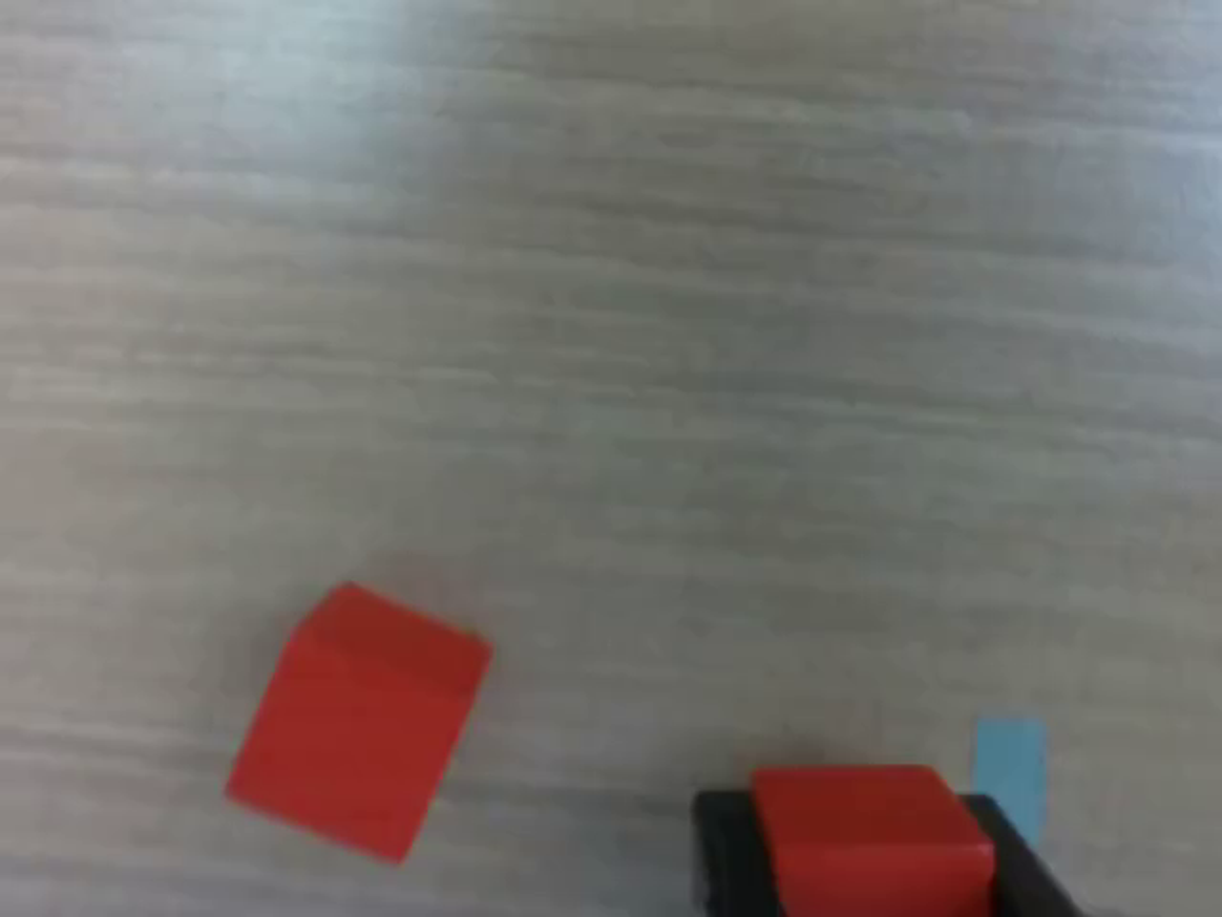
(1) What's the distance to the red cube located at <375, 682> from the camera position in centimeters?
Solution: 15.2 centimeters
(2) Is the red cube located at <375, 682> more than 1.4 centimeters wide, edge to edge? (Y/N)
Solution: Y
